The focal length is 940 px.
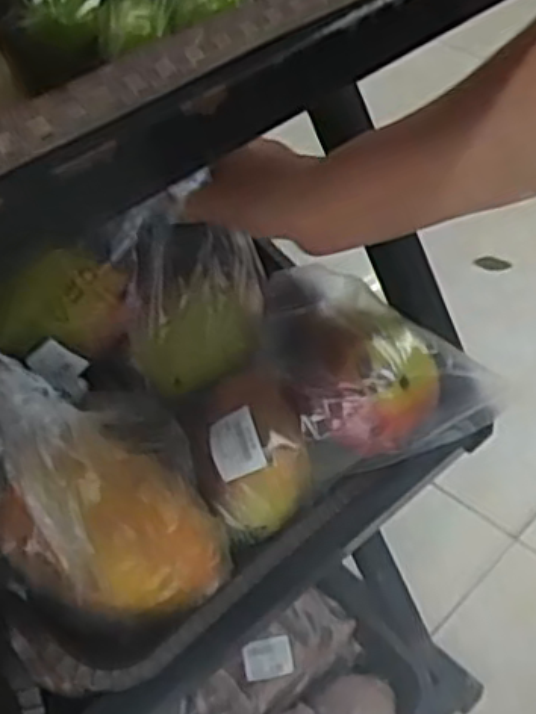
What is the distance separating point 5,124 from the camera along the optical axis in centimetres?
25.8

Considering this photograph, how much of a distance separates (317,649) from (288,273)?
33.9 cm

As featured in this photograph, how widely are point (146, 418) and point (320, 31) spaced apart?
307mm

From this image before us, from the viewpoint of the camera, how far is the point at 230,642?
52.3 centimetres

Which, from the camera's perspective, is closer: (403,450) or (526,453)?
(403,450)

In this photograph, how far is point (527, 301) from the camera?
1.170 metres

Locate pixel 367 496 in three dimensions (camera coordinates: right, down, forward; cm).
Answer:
(6.0, 8.5, 57.7)

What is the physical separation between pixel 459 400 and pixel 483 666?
1.322ft

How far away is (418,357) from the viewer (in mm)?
591

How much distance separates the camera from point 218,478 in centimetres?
56.3

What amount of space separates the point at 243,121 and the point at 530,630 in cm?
74.4

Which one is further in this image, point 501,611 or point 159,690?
point 501,611

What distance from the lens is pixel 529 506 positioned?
39.26 inches

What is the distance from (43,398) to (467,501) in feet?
2.007

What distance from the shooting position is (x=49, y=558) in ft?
1.646

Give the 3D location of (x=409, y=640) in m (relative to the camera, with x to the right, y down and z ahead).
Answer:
(0.124, 0.249, 0.833)

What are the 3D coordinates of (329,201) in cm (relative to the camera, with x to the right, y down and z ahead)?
(3.2, -8.1, 49.5)

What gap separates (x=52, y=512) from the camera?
1.605 ft

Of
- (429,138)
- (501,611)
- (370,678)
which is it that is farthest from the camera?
(501,611)

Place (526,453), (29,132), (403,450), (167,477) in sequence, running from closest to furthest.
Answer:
(29,132)
(167,477)
(403,450)
(526,453)

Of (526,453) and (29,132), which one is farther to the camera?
(526,453)

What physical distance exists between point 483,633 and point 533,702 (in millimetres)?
77

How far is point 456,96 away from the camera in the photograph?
1.508ft
